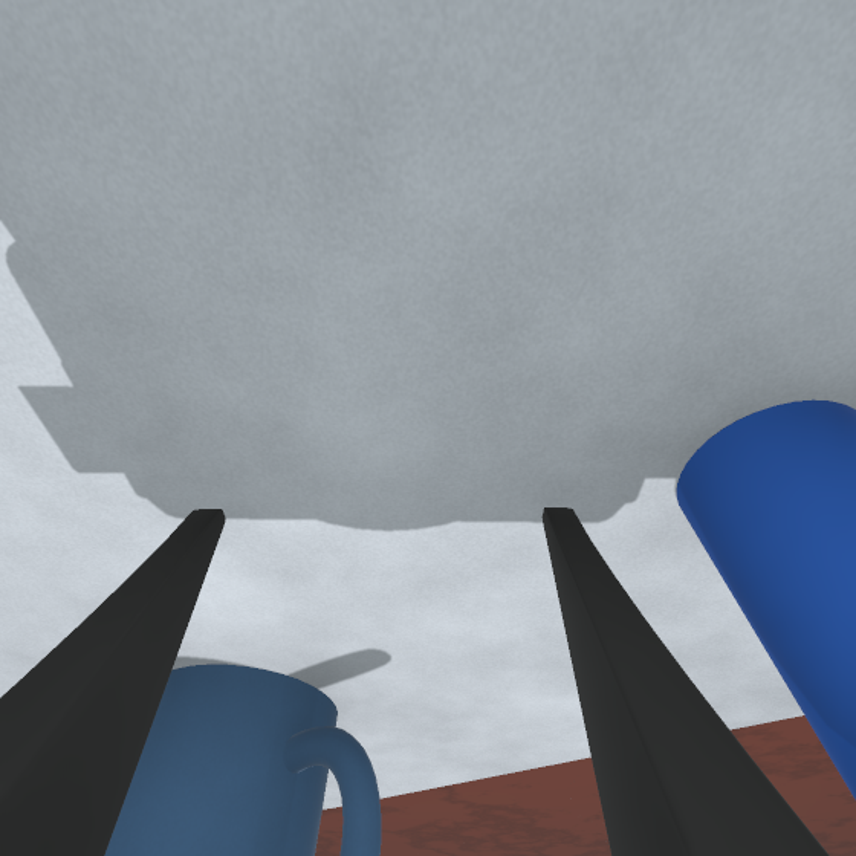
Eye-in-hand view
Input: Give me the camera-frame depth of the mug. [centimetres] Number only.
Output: 12.6
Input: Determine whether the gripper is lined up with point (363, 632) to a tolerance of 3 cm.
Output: nope
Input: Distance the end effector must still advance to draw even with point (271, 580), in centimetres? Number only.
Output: 0.6
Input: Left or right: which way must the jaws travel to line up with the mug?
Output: left
